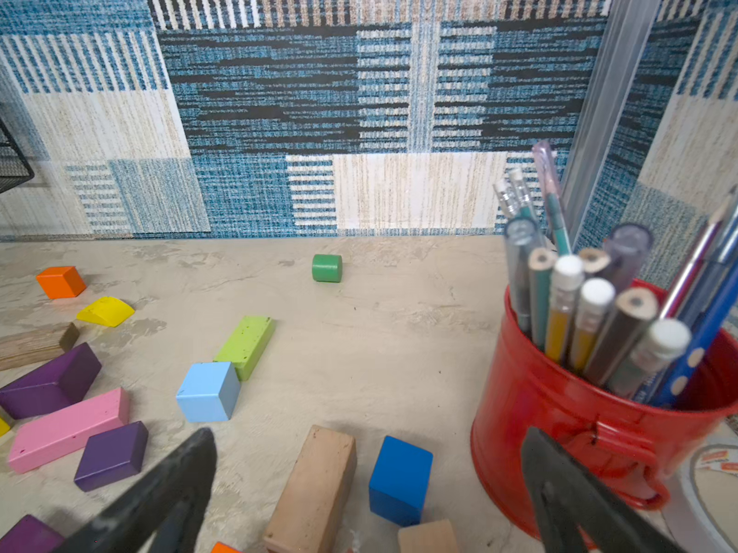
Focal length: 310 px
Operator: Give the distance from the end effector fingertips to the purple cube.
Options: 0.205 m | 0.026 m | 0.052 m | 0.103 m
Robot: 0.205 m
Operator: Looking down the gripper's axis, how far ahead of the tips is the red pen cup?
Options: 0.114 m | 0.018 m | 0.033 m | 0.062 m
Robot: 0.018 m
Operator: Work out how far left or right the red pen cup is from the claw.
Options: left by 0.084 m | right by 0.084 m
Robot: right by 0.084 m
